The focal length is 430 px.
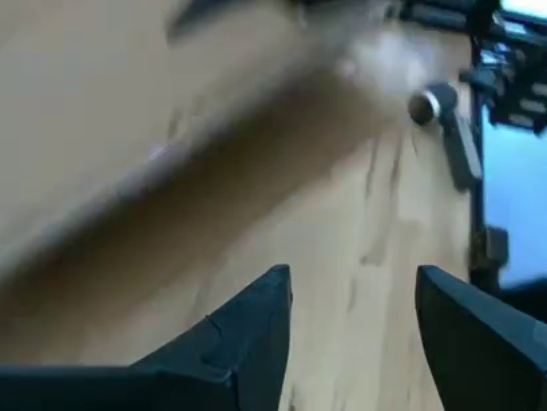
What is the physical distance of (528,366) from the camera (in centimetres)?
5.9

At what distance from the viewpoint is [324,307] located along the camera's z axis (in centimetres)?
48.4

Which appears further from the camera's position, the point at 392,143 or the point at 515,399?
the point at 392,143

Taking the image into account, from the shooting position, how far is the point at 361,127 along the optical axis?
2.022ft

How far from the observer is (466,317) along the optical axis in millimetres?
73

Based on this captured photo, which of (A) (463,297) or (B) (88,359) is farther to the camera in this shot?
(B) (88,359)

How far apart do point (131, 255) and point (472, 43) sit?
0.642 metres

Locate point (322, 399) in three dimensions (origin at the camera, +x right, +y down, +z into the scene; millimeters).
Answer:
(51, 198, 437)

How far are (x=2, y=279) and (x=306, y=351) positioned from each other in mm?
333

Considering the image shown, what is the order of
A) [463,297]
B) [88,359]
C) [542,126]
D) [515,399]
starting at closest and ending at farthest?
1. [515,399]
2. [463,297]
3. [88,359]
4. [542,126]

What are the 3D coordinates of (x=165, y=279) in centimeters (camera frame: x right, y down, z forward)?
(-12.0, 8.2, 49.2)

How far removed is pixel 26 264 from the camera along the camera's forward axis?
1.595 ft

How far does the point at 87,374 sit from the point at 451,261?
21.23 inches

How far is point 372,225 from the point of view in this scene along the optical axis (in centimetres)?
53.9

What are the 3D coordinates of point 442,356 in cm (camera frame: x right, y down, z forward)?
(2.9, 2.6, 7.3)

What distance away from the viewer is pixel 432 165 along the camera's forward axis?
1.932 ft

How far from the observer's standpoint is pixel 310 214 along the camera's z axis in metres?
0.542

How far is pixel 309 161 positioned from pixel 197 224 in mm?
171

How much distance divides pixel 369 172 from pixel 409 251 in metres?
0.122

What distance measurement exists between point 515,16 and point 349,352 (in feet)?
2.087

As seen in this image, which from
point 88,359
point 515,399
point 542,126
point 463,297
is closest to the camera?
point 515,399

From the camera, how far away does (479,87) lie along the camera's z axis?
0.672 metres
